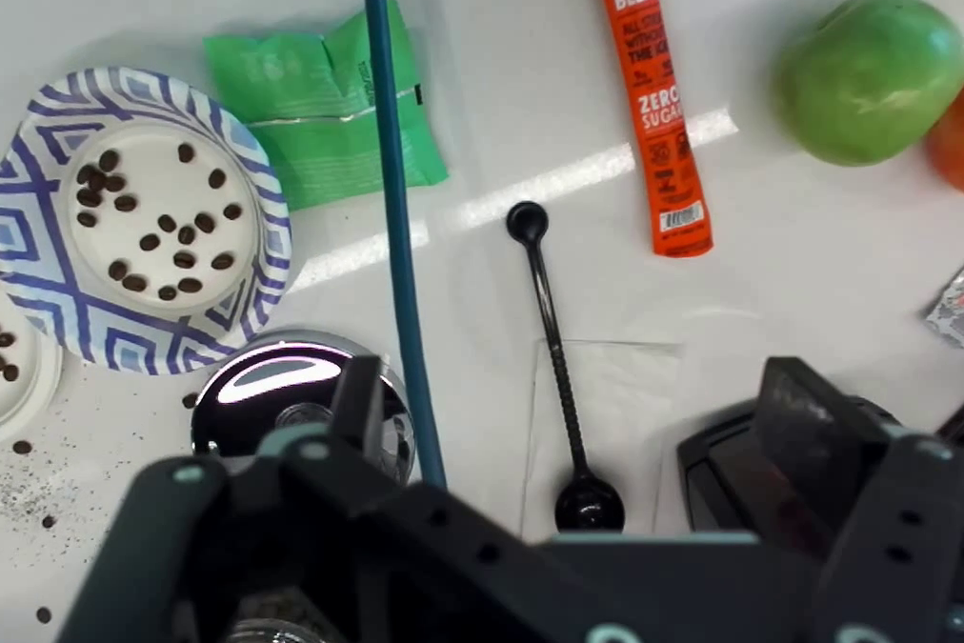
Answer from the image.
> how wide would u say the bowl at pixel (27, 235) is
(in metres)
Around 0.141 m
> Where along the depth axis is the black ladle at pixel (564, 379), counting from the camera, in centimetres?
Around 39.2 cm
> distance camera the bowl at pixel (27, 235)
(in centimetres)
Around 34.6 cm
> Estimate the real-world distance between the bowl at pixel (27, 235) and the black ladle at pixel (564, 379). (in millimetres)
Around 288 mm
